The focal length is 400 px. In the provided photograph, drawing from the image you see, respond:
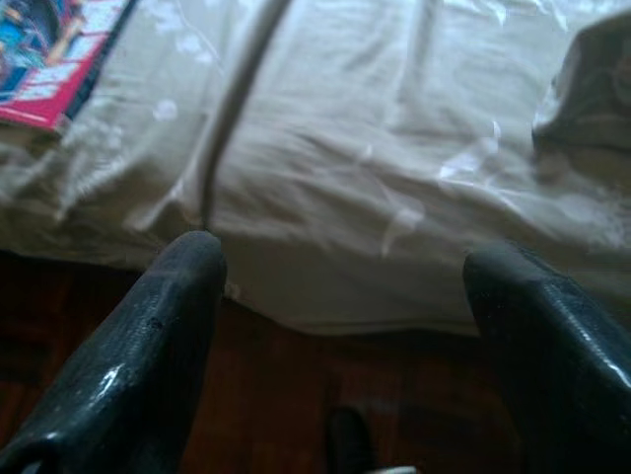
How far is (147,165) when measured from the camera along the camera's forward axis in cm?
31.3

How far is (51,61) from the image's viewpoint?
1.108 feet

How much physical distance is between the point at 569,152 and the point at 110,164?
1.162ft

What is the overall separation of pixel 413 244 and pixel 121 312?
0.830ft

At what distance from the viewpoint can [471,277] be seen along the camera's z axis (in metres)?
0.099

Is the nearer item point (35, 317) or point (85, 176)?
point (85, 176)

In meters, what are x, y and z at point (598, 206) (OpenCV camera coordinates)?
(0.198, -0.018, 0.282)

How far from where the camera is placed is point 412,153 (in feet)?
0.989

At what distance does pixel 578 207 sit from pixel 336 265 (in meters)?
0.181

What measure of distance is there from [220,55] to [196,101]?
4.8 cm

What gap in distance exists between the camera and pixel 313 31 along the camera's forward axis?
0.342m

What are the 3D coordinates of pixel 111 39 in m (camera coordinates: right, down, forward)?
(-0.187, -0.171, 0.347)

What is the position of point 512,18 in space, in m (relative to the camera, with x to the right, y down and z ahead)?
(0.164, -0.186, 0.341)

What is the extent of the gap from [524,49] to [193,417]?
0.370 metres

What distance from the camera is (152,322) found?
0.062 m

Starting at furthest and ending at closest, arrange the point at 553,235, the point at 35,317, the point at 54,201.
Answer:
the point at 35,317 → the point at 54,201 → the point at 553,235

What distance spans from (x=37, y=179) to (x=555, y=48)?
44.4 cm

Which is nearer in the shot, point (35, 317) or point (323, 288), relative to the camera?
point (323, 288)

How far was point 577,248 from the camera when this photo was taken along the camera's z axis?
28.1cm

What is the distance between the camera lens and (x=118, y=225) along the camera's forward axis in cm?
32.2

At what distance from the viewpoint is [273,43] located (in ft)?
1.114

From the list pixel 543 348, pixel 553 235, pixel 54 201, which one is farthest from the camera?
pixel 54 201

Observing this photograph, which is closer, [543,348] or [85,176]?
[543,348]
